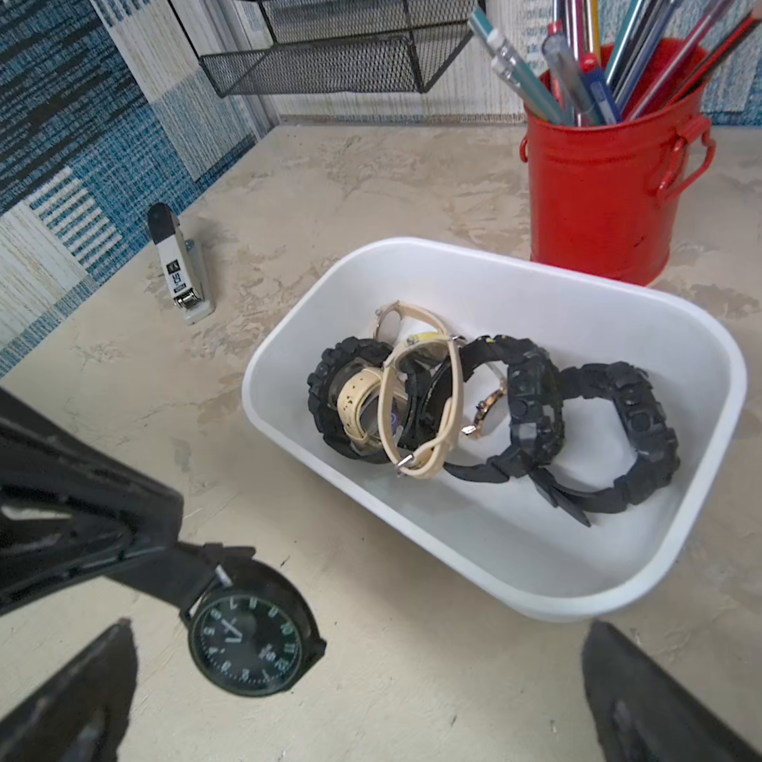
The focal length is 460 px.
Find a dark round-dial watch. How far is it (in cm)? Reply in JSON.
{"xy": [256, 643], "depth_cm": 16.8}
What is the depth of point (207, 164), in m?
0.733
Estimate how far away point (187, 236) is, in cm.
59.2
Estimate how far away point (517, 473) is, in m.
0.239
